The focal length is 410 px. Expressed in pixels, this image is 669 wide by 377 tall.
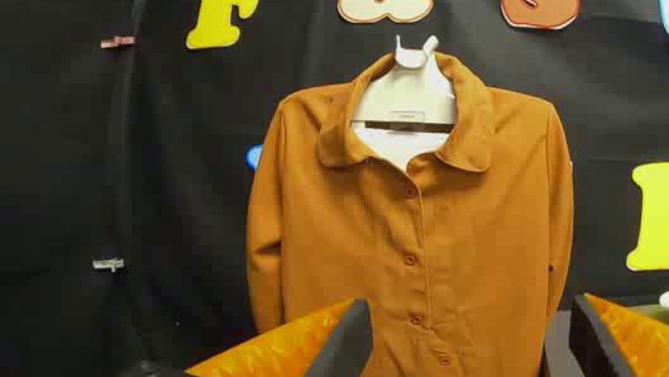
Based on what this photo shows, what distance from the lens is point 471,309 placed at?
48.3 centimetres

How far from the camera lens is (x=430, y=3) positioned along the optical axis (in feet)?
2.778

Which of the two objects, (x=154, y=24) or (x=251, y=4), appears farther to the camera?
(x=154, y=24)

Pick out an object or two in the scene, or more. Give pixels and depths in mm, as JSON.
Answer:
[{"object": "brown shirt", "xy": [416, 252], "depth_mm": 501}]

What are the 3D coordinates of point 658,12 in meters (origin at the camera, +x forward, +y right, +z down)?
(0.682, 0.756, -0.486)

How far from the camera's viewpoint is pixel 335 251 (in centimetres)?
53.5

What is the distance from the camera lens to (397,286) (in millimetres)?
513

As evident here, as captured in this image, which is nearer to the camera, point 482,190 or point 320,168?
point 482,190

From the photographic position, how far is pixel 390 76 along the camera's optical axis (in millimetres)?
533

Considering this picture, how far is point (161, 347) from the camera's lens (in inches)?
45.13

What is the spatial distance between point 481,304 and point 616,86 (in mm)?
684

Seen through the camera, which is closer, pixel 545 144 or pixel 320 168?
pixel 545 144

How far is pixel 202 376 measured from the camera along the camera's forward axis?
4.02 inches

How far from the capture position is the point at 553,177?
456mm

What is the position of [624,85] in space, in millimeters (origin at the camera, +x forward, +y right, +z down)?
(744, 648, -262)

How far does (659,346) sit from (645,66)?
0.962 m

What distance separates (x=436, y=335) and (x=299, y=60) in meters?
0.744

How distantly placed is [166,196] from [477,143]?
2.880 ft
